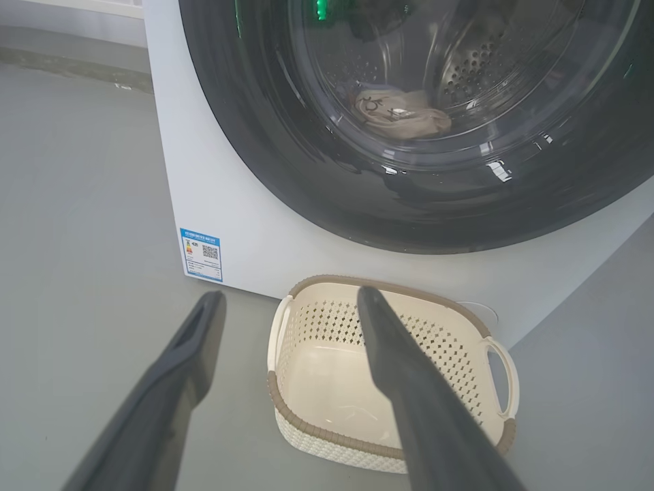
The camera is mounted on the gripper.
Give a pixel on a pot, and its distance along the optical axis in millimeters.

No pot in view, so I can't say.

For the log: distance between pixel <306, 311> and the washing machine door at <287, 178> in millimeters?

~221 mm

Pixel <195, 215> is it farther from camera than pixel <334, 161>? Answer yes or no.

Yes.

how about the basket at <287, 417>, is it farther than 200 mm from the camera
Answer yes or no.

Yes.

